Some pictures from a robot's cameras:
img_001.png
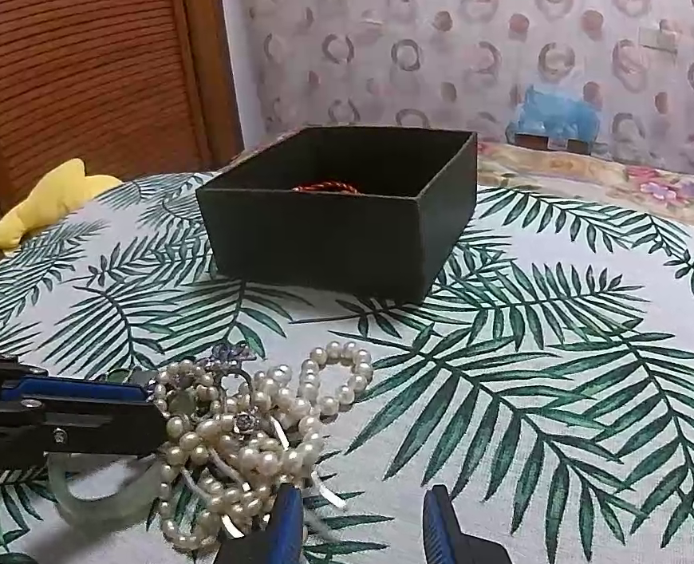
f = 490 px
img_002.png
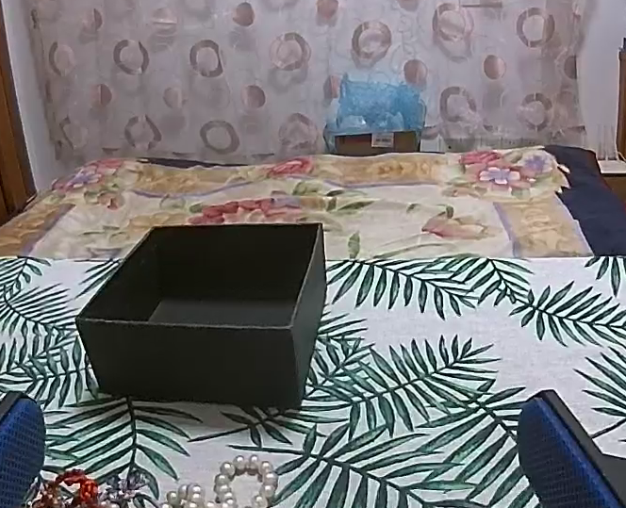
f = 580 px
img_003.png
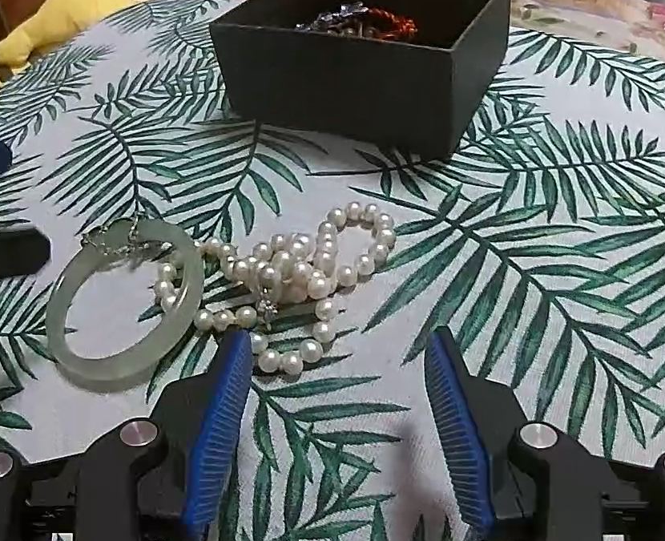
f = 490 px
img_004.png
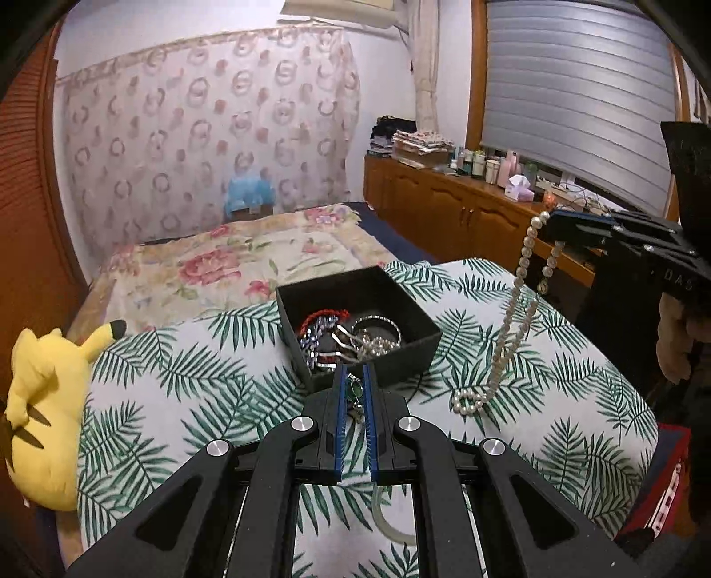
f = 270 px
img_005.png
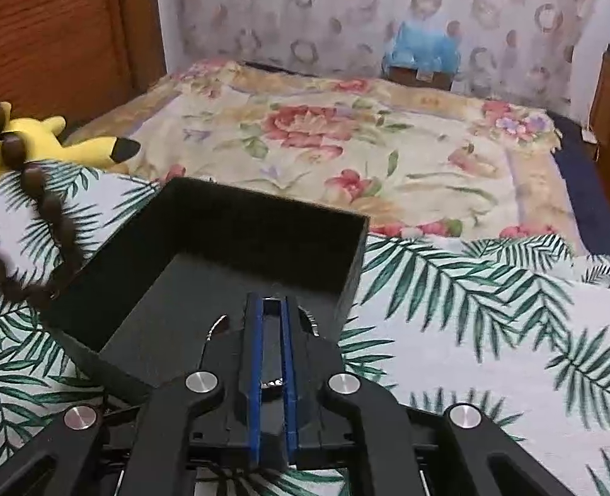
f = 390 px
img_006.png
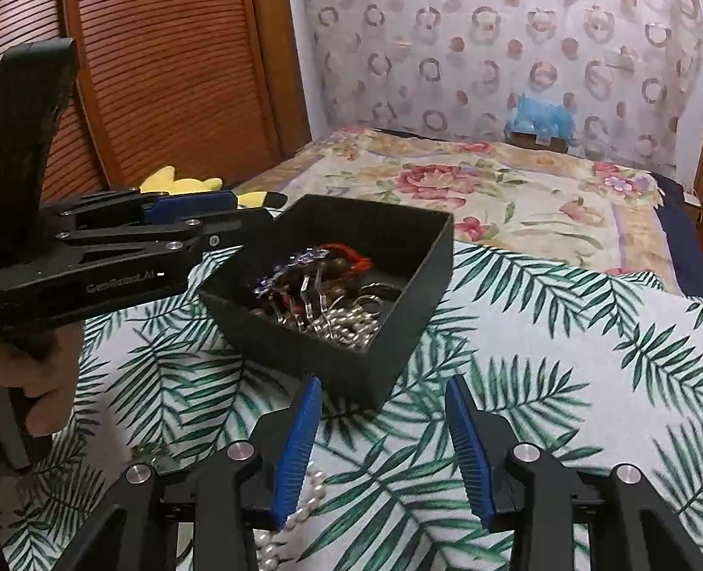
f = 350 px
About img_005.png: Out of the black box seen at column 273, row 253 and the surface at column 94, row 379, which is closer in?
the surface at column 94, row 379
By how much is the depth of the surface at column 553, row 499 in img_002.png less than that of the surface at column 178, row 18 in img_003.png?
304 mm
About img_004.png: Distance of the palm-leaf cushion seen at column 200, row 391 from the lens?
236 mm
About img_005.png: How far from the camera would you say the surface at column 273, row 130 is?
1026 mm
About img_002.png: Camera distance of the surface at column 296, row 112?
2240 mm
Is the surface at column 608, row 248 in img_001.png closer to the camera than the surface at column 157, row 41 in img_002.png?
yes
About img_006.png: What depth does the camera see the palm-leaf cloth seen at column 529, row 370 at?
190 mm
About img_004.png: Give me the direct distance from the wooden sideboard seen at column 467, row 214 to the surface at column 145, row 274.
1652 mm
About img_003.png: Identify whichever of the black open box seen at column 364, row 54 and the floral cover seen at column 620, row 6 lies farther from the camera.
the floral cover
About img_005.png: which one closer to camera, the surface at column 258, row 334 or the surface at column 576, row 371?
the surface at column 258, row 334
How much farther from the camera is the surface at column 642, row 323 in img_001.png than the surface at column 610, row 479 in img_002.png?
135 mm
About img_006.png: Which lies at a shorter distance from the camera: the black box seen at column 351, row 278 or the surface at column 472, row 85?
the black box seen at column 351, row 278
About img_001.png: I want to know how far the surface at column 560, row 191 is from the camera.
1135 mm
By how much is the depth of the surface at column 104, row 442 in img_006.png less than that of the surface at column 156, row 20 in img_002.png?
1913 mm
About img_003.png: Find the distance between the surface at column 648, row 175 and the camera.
197 mm
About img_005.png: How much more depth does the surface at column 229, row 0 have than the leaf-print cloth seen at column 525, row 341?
1584 mm
